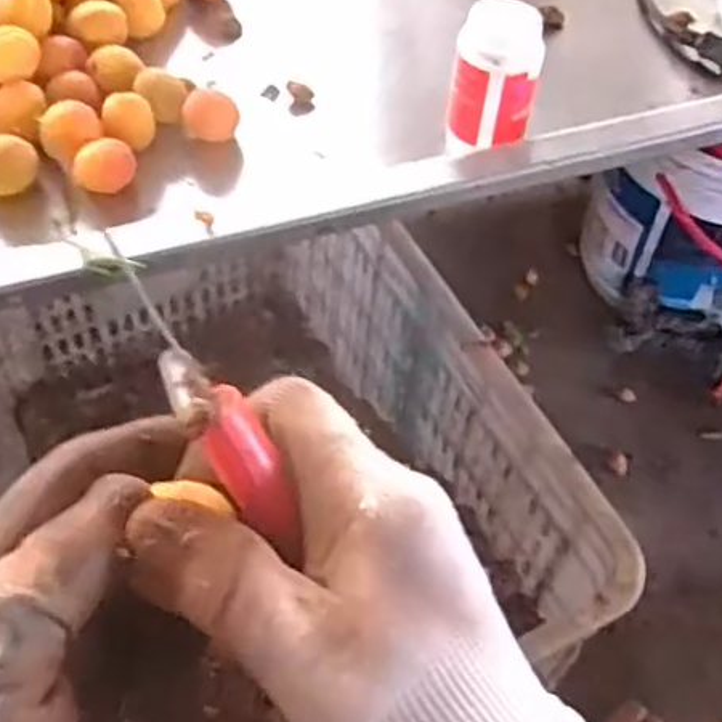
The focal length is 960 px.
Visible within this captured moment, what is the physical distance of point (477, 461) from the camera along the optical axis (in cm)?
77.4

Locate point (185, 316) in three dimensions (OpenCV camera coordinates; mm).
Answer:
(-183, -47, 1000)

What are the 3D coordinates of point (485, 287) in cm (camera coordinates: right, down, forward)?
(13.8, -8.2, 106.6)

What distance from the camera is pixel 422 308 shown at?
763mm

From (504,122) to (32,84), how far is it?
1.012 feet

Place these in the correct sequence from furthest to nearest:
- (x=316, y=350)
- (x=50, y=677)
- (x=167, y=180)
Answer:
(x=316, y=350) → (x=167, y=180) → (x=50, y=677)

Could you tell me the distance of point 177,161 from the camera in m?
0.650

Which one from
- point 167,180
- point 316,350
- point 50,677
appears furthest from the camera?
point 316,350

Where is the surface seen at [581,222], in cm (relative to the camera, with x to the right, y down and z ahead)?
(25.6, -16.2, 110.9)

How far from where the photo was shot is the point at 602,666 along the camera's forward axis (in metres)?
0.850

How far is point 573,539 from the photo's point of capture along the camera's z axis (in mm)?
672

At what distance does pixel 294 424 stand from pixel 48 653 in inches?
3.29

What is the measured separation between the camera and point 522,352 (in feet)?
3.326

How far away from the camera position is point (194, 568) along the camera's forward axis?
0.781ft

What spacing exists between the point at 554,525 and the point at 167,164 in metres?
0.373

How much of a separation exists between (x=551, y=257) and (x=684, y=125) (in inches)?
19.30

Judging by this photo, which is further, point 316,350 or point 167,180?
point 316,350

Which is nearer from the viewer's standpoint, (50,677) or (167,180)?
(50,677)

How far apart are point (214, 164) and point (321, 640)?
1.540 ft

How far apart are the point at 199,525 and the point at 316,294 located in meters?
0.743

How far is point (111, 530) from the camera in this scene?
0.247 meters

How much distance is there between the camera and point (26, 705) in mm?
225
